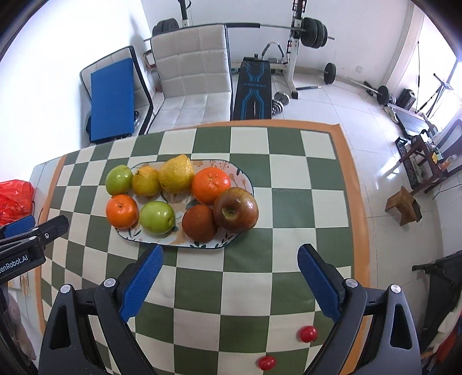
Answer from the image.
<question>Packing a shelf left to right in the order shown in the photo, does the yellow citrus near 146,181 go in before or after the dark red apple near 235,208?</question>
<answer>before</answer>
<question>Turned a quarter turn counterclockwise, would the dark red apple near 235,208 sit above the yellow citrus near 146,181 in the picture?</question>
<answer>yes</answer>
